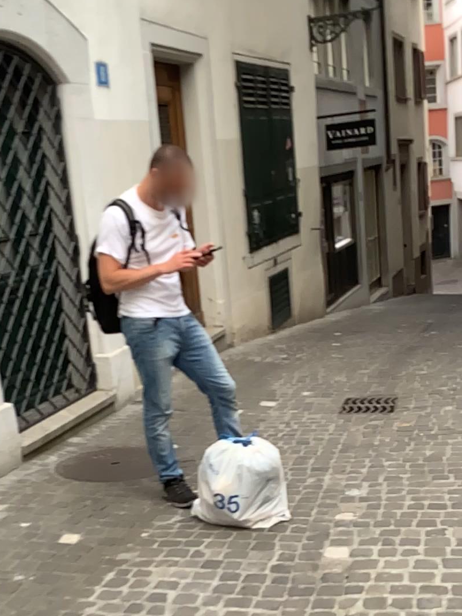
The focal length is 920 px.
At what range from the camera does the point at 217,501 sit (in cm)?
408

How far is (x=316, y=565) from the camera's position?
3.57 m

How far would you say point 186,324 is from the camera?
14.4ft

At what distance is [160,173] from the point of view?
14.1 ft

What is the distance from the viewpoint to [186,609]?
10.7 feet

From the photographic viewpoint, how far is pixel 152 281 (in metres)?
4.29

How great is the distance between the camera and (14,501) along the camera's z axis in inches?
184

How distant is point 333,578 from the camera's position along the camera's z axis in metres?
3.42
